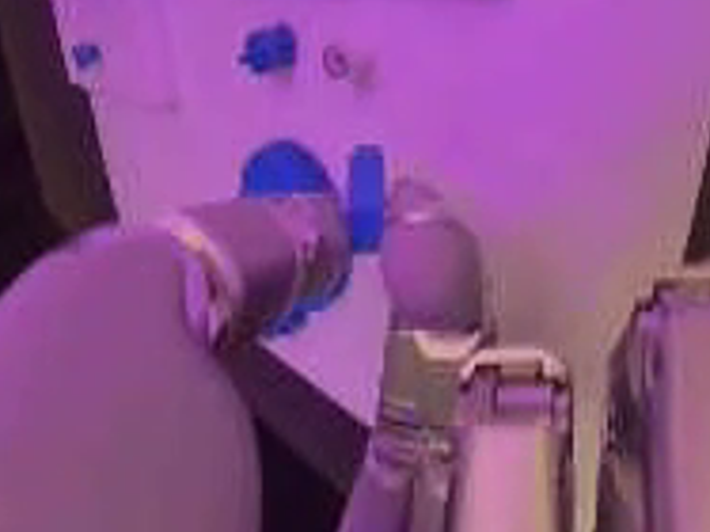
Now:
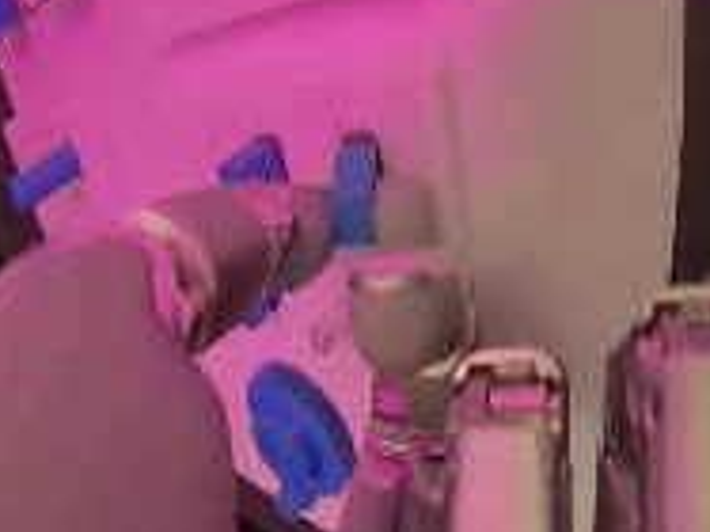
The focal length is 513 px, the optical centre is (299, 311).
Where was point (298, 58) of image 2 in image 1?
out of view
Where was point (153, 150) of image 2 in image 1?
out of view
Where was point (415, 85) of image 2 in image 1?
out of view
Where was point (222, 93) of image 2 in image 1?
out of view
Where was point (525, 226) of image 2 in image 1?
out of view
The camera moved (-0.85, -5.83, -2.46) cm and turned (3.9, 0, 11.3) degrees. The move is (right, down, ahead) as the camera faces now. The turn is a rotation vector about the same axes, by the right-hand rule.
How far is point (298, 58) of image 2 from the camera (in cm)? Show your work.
Same point in image 1: out of view, so can't triangulate
Depth ≈ 13.9 cm
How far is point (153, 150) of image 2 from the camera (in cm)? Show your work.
Same point in image 1: out of view, so can't triangulate
Depth ≈ 21.5 cm
